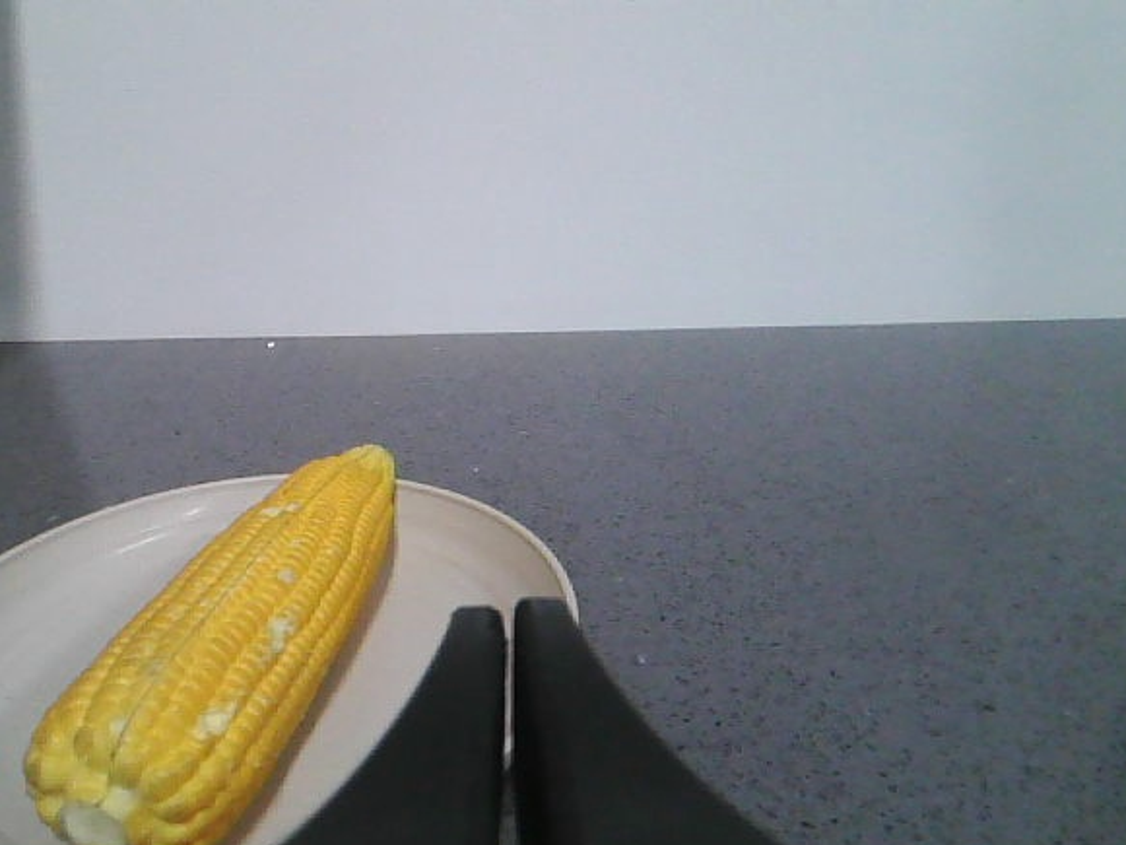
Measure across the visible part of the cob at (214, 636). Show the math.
Real size ≈ 5.5 cm
Edge pixels: (164, 590), (304, 721)
Size in the image = √((304 - 164)² + (721 - 590)²) = 192 px
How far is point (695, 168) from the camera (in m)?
0.61
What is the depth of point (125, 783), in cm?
21.3
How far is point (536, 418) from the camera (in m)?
0.49
